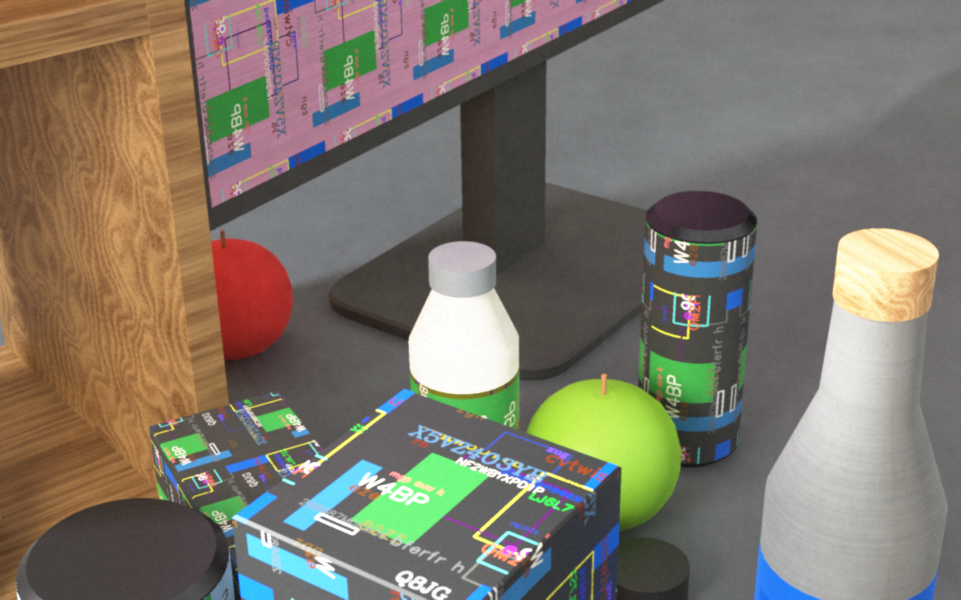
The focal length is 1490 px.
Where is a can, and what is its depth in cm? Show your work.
Position in the image: (697, 317)
Endpoints: (682, 466), (703, 191)
Size in the image = sqrt((703 - 682)^2 + (466 - 191)^2) = 276 px
Physical size ≈ 14.0 cm
Distance from the camera = focal length * physical size / size in the image = 1490 * 14.0 / 276 = 75.6 cm
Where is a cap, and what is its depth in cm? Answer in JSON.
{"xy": [652, 571], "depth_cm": 65.8}
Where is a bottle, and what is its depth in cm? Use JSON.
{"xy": [862, 443], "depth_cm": 47.2}
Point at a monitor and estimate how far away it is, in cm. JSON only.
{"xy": [389, 80], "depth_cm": 76.4}
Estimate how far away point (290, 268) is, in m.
0.957
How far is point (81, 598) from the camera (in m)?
0.504
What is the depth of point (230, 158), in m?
0.682
